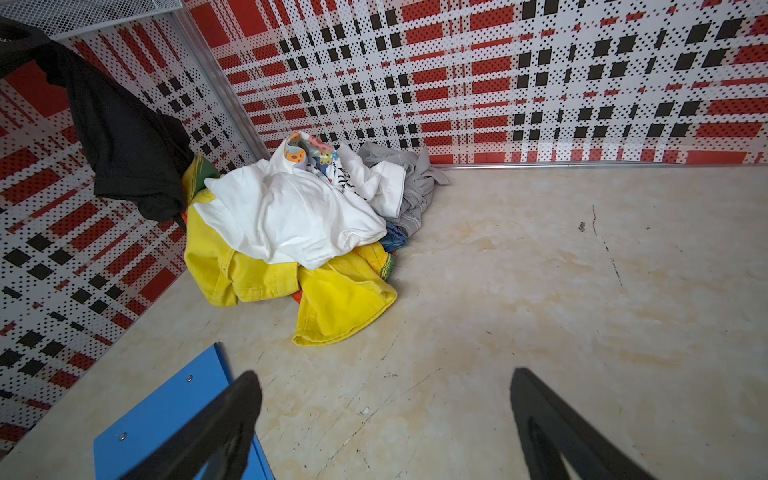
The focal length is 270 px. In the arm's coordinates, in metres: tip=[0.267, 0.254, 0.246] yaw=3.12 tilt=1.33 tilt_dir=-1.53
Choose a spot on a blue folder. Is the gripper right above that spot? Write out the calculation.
Blue folder: pixel (148, 425)
Where the gripper would land: below the picture
Gap right in the picture: about -0.371 m
Gap up in the picture: about 0.073 m
Picture right, in the arm's axes = (cos(yaw), sin(yaw)) = (cos(3.12), sin(3.12)) = (-1.000, 0.022)
Picture up, in the arm's axes = (-sin(yaw), cos(yaw)) = (-0.022, -1.000)
Move = gap right * picture right + gap up * picture up = -0.371 * (-1.000, 0.022) + 0.073 * (-0.022, -1.000) = (0.369, -0.081) m
New position = tip + move = (0.267, 0.254) + (0.369, -0.081) = (0.636, 0.173) m
Distance to move = sqrt(0.369^2 + (-0.081)^2) = 0.378 m
Lined up (within 0.02 m)? 0.378 >= 0.02, so no
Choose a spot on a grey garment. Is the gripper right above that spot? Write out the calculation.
Grey garment: pixel (422, 175)
Where the gripper would land: below the picture
Gap right in the picture: about 0.029 m
Gap up in the picture: about 0.403 m
Picture right, in the arm's axes = (cos(yaw), sin(yaw)) = (cos(3.12), sin(3.12)) = (-1.000, 0.022)
Picture up, in the arm's axes = (-sin(yaw), cos(yaw)) = (-0.022, -1.000)
Move = gap right * picture right + gap up * picture up = 0.029 * (-1.000, 0.022) + 0.403 * (-0.022, -1.000) = (-0.038, -0.402) m
New position = tip + move = (0.267, 0.254) + (-0.038, -0.402) = (0.229, -0.148) m
Distance to move = sqrt((-0.038)^2 + (-0.402)^2) = 0.404 m
Lined up (within 0.02 m)? 0.404 >= 0.02, so no
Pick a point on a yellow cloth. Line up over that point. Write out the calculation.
Yellow cloth: pixel (348, 295)
Where the gripper would land: below the picture
Gap right in the picture: about -0.102 m
Gap up in the picture: about 0.194 m
Picture right, in the arm's axes = (cos(yaw), sin(yaw)) = (cos(3.12), sin(3.12)) = (-1.000, 0.022)
Picture up, in the arm's axes = (-sin(yaw), cos(yaw)) = (-0.022, -1.000)
Move = gap right * picture right + gap up * picture up = -0.102 * (-1.000, 0.022) + 0.194 * (-0.022, -1.000) = (0.098, -0.196) m
New position = tip + move = (0.267, 0.254) + (0.098, -0.196) = (0.365, 0.058) m
Distance to move = sqrt(0.098^2 + (-0.196)^2) = 0.219 m
Already lined up (within 0.02 m)? 0.219 >= 0.02, so no
